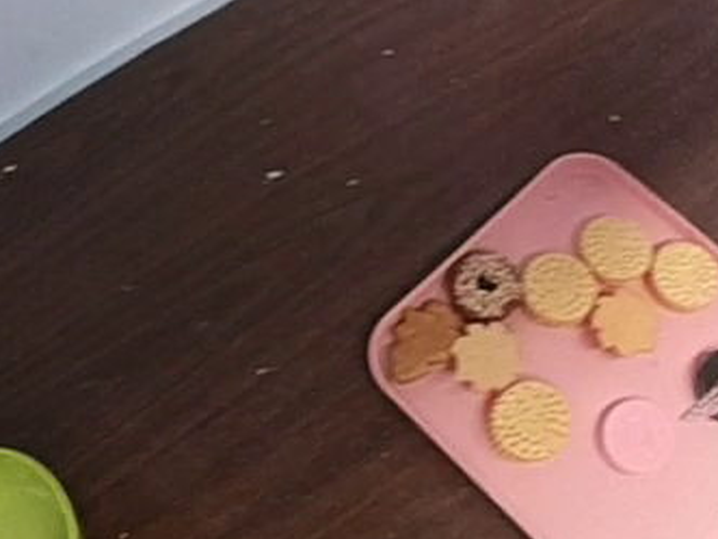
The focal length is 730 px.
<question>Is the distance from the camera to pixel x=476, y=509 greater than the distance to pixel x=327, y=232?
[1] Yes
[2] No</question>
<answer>[2]</answer>
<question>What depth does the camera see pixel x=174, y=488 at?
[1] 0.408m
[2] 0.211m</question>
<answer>[1]</answer>
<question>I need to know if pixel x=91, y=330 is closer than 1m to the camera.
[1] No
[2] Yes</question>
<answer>[2]</answer>
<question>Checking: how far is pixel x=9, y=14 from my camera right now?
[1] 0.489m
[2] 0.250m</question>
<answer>[1]</answer>
